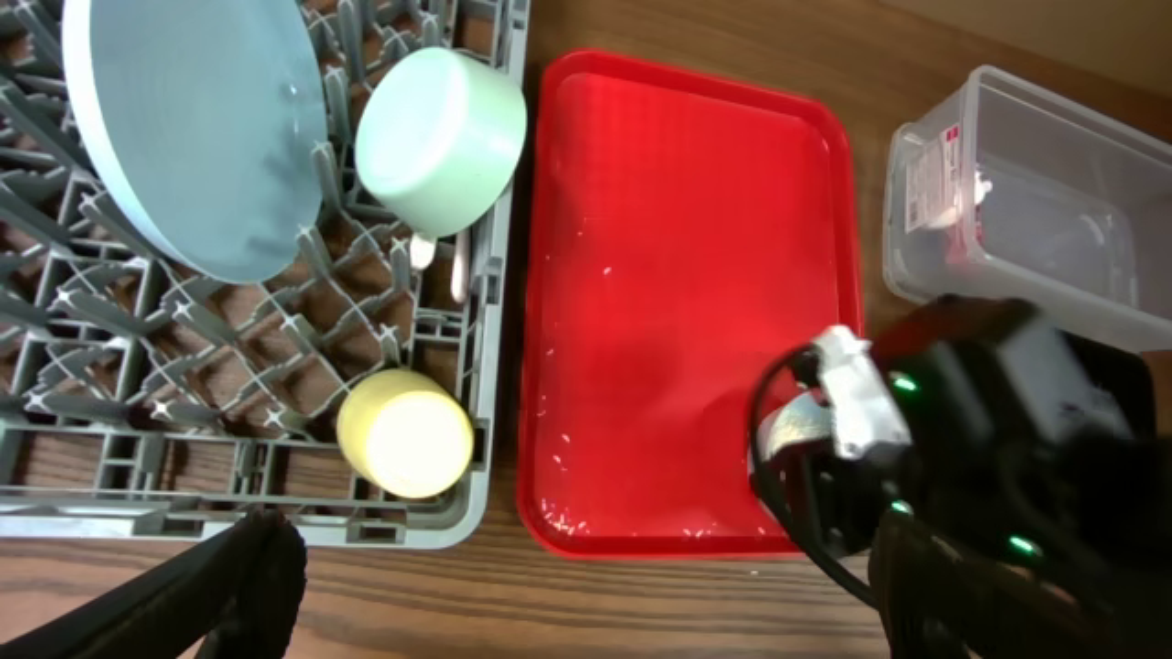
From the image, the width of the yellow cup at [405, 427] is estimated at 5.8 cm.
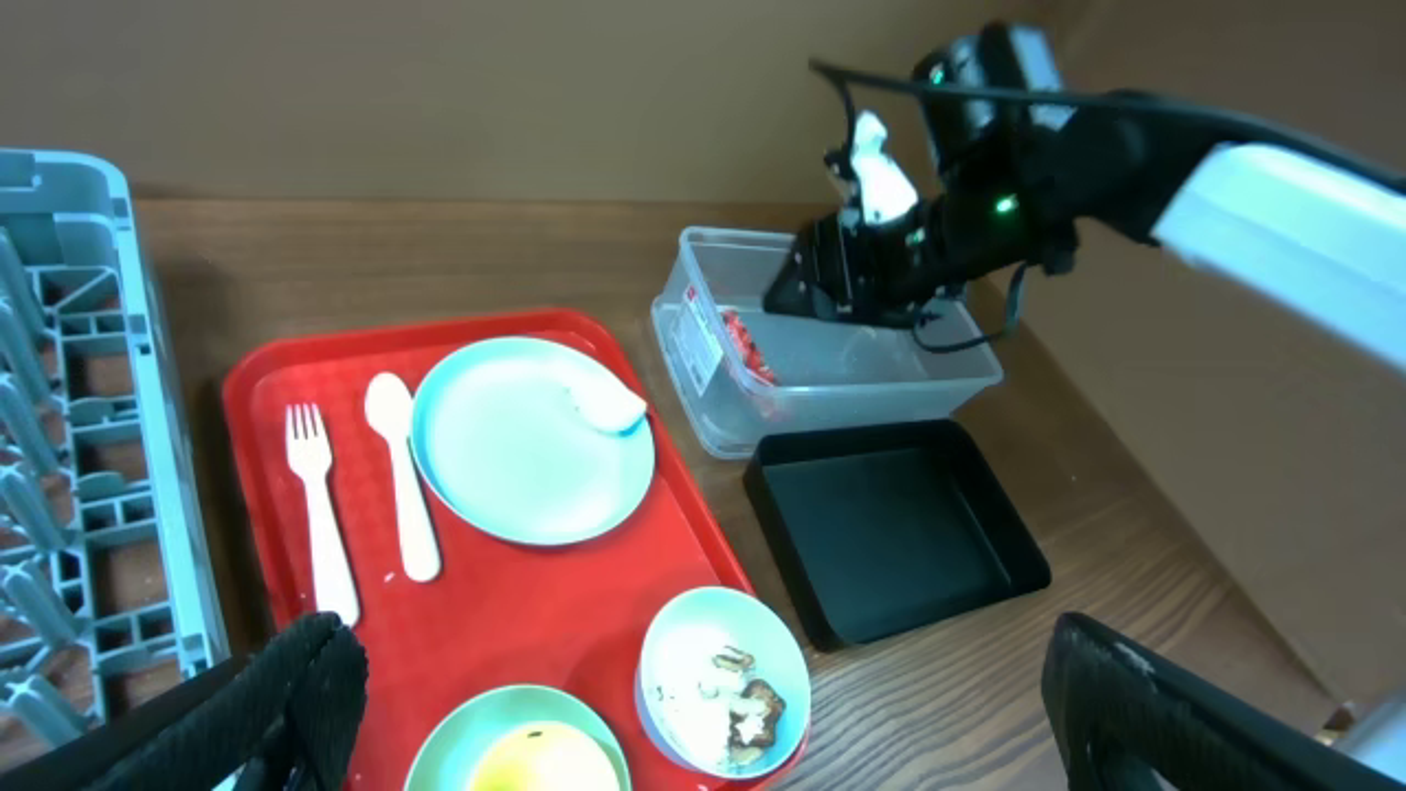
From the image, the width of the plate at [539, 480] is estimated at 18.1 cm.
